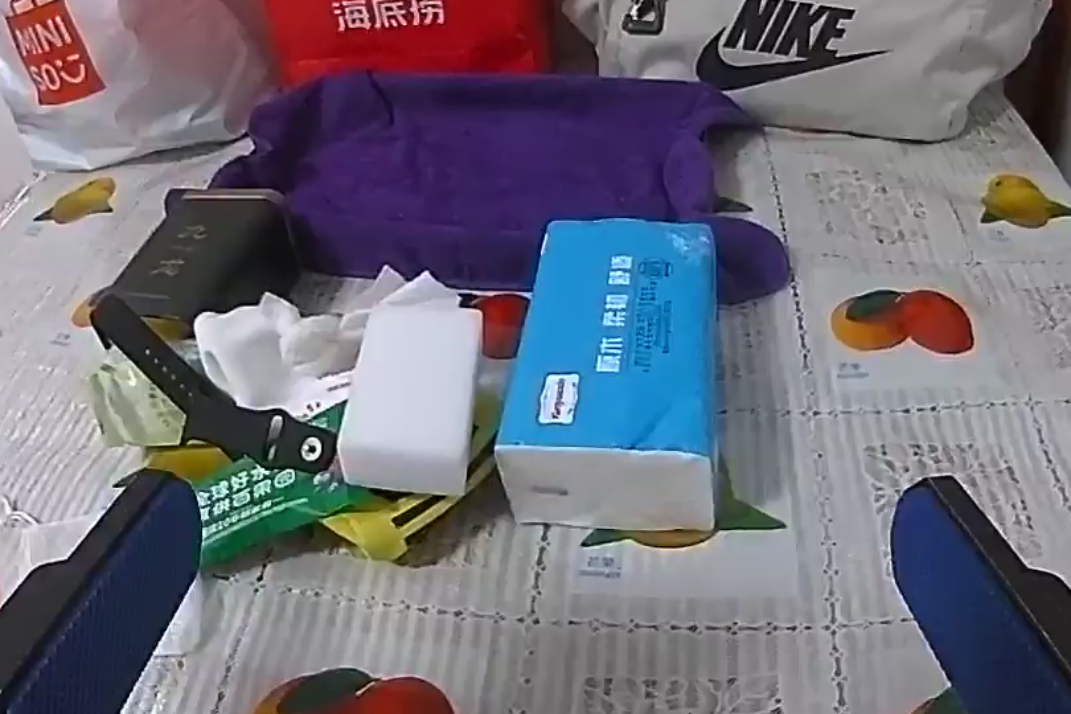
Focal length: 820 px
If the white sponge block seen at (409,405) were moved halfway toward the blue tissue pack, would it then be left of the blue tissue pack in the camera's view?
yes
Which direction, left or right, would you tug the beige NIKE pouch to get it nearer the middle of the image?
left
If I pad the canvas so the beige NIKE pouch ends up centred, which side needs no padding, left or right?
left
If the photo is rotated 90 degrees clockwise, which ends up farther left: the beige NIKE pouch or the white sponge block seen at (409,405)?
the white sponge block
Would the gripper need to open wider for the white sponge block seen at (409,405) than for the beige NIKE pouch?
no
If a flash went off at the camera, which object would its light reach last, the blue tissue pack or the beige NIKE pouch?
the beige NIKE pouch
